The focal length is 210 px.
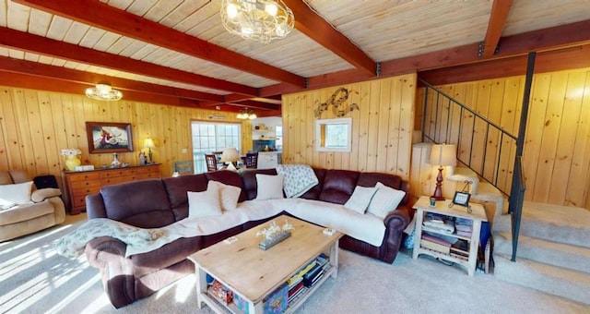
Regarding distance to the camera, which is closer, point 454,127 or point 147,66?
point 147,66

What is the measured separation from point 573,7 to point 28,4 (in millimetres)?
3871

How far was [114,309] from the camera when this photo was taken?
175cm

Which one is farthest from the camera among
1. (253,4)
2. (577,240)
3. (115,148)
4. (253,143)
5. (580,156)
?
(253,143)

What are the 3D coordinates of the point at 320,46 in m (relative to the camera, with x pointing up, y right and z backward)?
(1.23, 0.28, -2.38)

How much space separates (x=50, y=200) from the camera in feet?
10.7

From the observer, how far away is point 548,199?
2.92 metres

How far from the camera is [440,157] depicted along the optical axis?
248 centimetres

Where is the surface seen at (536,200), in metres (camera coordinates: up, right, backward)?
(-0.61, 3.38, -2.98)

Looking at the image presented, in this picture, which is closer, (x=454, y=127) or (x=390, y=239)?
(x=390, y=239)

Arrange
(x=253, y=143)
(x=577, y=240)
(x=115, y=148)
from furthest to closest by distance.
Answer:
(x=253, y=143) → (x=115, y=148) → (x=577, y=240)

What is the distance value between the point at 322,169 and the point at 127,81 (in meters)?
3.67

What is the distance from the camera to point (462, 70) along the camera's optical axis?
3250mm

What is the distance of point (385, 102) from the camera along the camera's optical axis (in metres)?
3.10

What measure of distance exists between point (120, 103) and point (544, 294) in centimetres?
712

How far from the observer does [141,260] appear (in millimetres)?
1816

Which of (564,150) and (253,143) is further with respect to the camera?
(253,143)

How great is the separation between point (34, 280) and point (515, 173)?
5.17 m

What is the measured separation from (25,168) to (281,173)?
446 centimetres

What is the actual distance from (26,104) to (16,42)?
2689mm

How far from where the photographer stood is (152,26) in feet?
5.96

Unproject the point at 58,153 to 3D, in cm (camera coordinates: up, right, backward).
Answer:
(6, -443, -399)

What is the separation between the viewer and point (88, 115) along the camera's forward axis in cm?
431
